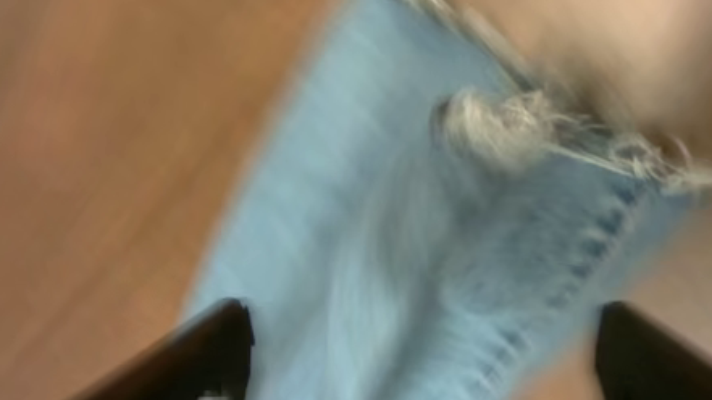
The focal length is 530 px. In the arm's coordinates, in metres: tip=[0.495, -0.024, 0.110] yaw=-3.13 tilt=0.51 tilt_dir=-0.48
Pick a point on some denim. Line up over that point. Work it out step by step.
Denim: pixel (425, 258)
Spot straight below the gripper: (561, 175)
Gap right in the picture ≈ -0.058 m
Gap up in the picture ≈ -0.045 m
Picture right, in the arm's axes = (cos(yaw), sin(yaw)) = (cos(-3.13), sin(-3.13)) = (-1.000, -0.012)
Picture up, in the arm's axes = (-sin(yaw), cos(yaw)) = (0.012, -1.000)
Move = gap right × picture right + gap up × picture up = -0.058 × (-1.000, -0.012) + (-0.045) × (0.012, -1.000) = (0.057, 0.046) m
Goal = tip + move = (0.495, -0.024) + (0.057, 0.046) = (0.552, 0.022) m
Distance to move = √(0.057² + 0.046²) = 0.073 m
Lined up already (within 0.02 m)? 0.073 ≥ 0.02, so no
